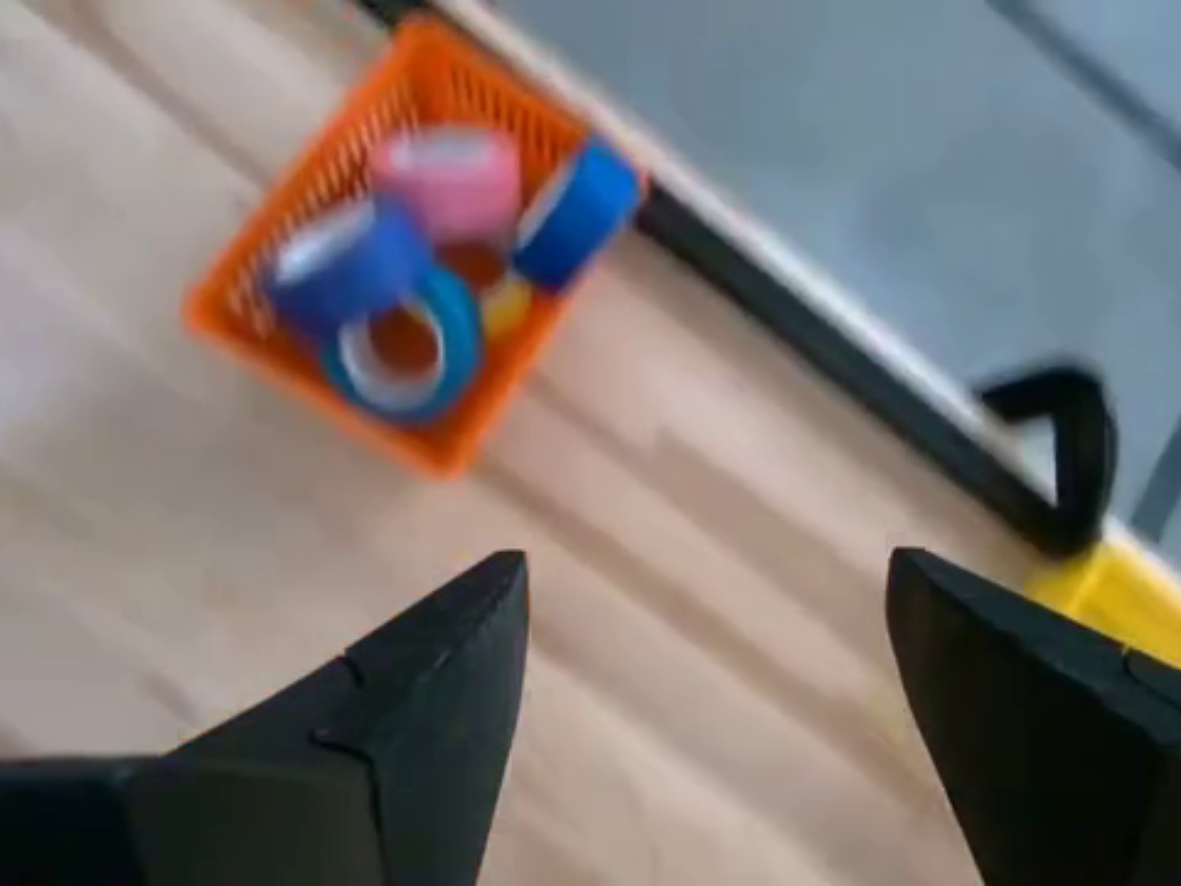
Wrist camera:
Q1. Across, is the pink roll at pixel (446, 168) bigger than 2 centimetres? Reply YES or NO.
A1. YES

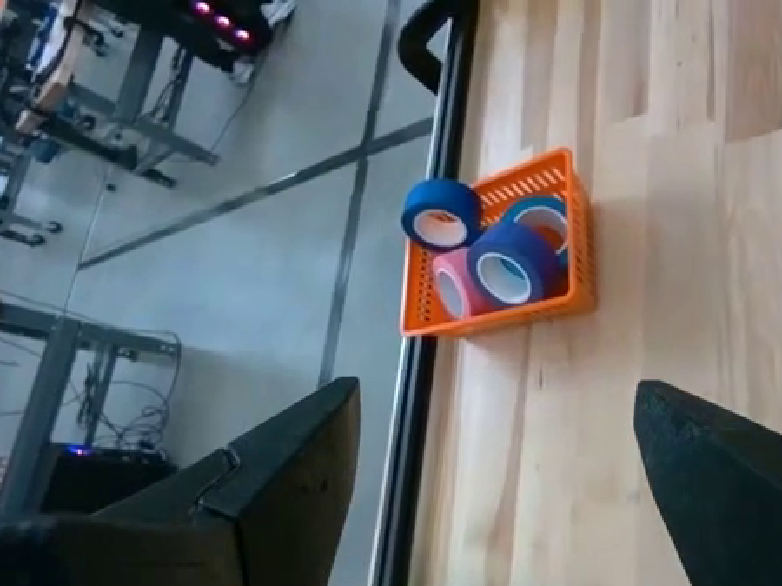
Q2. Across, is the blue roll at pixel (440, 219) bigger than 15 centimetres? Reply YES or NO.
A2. NO

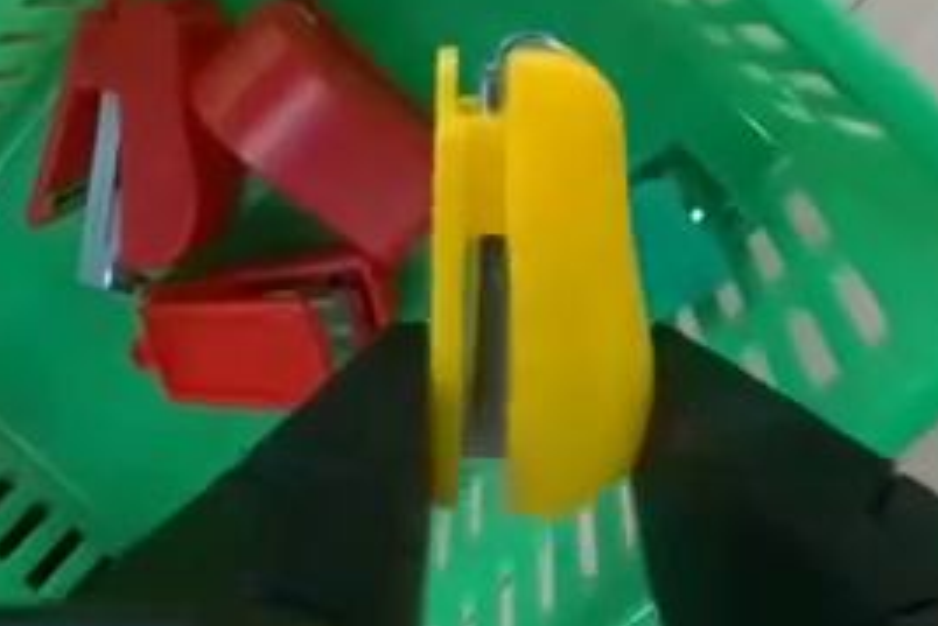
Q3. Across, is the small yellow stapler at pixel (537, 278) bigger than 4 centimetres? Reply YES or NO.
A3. NO

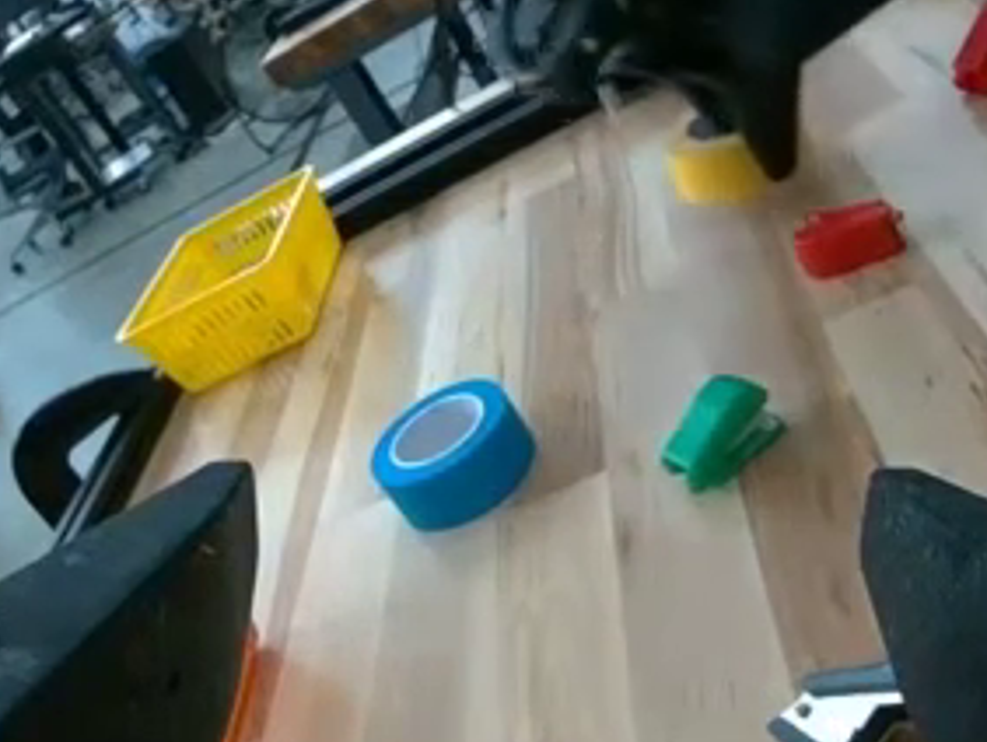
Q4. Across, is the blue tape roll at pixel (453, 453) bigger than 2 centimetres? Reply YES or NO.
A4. YES

